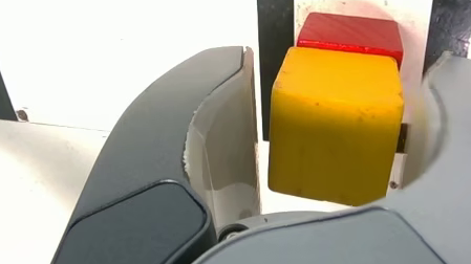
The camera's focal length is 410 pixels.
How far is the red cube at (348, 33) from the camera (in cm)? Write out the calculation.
Real span ≈ 4.0 cm
Opposite edges: (303, 25), (402, 43)
Apparent span = √((402 − 303)² + (43 − 25)²) = 101 px
Distance = focal length × real span / apparent span = 410 × 4.0 / 101 = 16.2 cm
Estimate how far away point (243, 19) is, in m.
0.204
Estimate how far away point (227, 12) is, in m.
0.204
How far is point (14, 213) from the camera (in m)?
0.321
